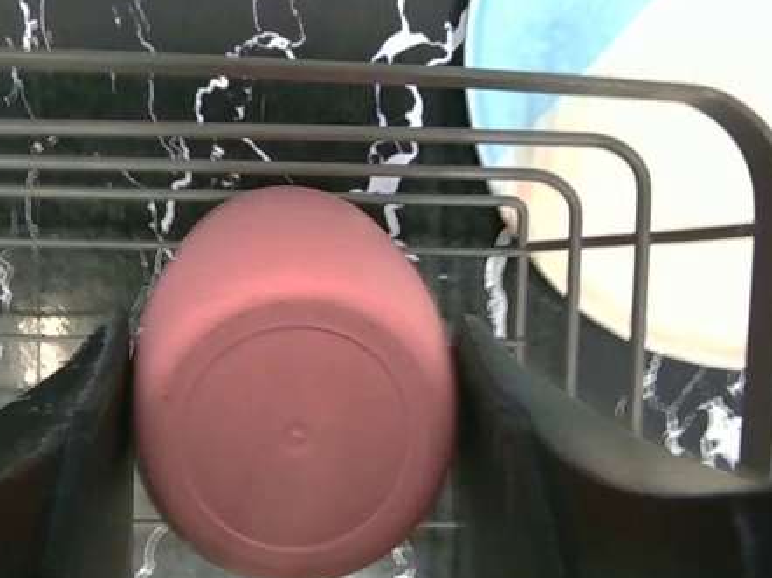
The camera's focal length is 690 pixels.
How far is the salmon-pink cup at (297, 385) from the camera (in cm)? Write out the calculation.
Real span: about 5.2 cm
Edge pixels: (135, 385), (454, 385)
Span in pixels = 454 - 135 = 319 px
Distance from the camera = focal length * real span / span in pixels = 690 * 5.2 / 319 = 11.2 cm
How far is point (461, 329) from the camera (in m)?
0.13
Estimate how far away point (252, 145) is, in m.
0.24
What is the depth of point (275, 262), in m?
0.11
